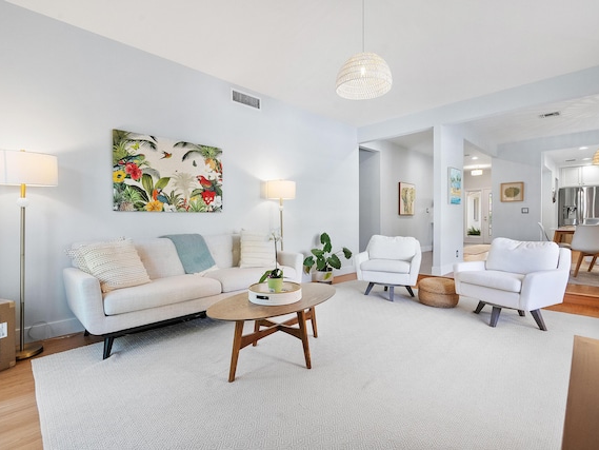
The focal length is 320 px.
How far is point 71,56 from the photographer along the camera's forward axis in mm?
2980

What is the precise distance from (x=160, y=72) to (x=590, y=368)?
412 cm

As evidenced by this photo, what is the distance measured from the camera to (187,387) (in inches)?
79.7

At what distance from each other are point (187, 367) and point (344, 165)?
176 inches

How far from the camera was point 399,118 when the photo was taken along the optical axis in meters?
5.46

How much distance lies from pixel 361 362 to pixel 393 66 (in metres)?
3.19

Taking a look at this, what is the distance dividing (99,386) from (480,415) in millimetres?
2264

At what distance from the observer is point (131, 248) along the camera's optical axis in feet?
9.62

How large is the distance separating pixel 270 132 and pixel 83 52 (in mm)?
2305

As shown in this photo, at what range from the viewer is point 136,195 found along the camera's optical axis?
3.38 m

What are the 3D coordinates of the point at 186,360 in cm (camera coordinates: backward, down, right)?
(-240, 101, -84)

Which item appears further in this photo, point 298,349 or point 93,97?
point 93,97

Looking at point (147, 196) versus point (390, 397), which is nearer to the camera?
point (390, 397)

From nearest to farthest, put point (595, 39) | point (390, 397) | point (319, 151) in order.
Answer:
point (390, 397) → point (595, 39) → point (319, 151)

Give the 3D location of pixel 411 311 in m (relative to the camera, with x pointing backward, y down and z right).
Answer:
(-3.57, 0.96, 1.25)

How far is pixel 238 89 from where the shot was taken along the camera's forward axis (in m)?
4.27

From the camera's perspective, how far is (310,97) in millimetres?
4635

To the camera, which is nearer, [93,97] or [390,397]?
[390,397]

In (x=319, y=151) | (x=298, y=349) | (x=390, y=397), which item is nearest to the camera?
(x=390, y=397)

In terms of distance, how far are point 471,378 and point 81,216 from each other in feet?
11.5

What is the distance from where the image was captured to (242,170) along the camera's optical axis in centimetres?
437

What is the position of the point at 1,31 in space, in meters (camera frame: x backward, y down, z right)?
(-2.65, -1.59, -2.44)

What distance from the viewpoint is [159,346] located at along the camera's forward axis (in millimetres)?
2694
